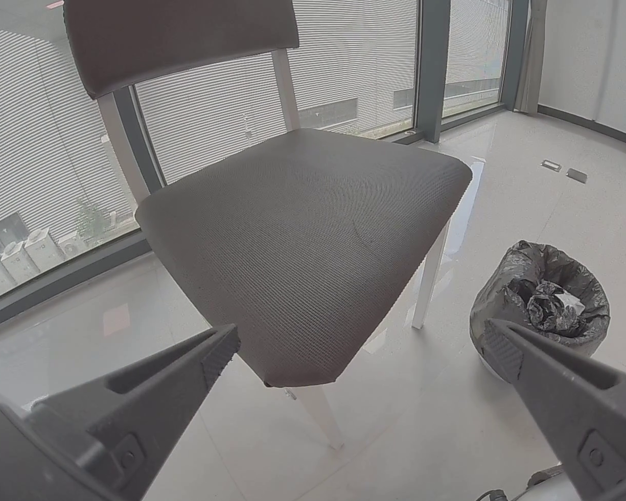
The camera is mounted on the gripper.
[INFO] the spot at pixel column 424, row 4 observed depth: 0.95 m
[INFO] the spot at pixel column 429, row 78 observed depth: 1.20 m
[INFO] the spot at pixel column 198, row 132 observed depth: 0.87 m
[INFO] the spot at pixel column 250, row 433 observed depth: 0.50 m
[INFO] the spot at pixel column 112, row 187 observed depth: 0.79 m
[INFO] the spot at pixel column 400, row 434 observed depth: 0.47 m
